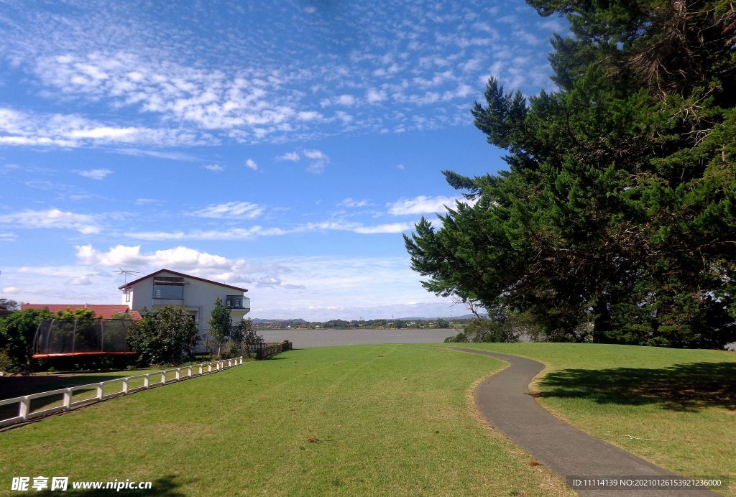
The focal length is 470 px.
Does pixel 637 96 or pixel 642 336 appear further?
pixel 642 336

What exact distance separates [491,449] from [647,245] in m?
6.86

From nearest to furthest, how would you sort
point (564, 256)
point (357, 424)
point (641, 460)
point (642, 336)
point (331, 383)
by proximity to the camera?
point (641, 460) < point (357, 424) < point (564, 256) < point (331, 383) < point (642, 336)

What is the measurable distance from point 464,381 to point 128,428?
12.9 metres

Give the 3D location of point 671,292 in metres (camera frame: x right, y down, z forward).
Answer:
(19.14, 2.79, 29.78)

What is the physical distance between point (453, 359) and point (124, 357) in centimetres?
2115

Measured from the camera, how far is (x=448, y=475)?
7.18 meters

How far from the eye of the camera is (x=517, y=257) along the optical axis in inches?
529

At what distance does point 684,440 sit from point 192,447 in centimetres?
937

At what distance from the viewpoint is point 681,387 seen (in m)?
16.2

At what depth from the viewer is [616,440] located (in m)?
9.13

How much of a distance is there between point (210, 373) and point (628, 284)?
2033 centimetres

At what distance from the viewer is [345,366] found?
91.7 feet

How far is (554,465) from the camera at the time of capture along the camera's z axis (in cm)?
749

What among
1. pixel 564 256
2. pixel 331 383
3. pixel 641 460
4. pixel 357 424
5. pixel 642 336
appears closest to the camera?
pixel 641 460

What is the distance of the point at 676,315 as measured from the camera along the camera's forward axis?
110 ft

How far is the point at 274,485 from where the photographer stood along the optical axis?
22.1 feet

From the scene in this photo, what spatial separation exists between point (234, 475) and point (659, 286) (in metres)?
16.4

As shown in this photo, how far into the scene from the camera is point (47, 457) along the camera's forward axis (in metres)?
8.34

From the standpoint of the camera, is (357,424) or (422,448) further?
(357,424)

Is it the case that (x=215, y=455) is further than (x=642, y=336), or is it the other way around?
(x=642, y=336)

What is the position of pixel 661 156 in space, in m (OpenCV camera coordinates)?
(7.92, -2.47, 12.75)

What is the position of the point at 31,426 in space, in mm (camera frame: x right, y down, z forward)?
(-7945, 4197, 11148)
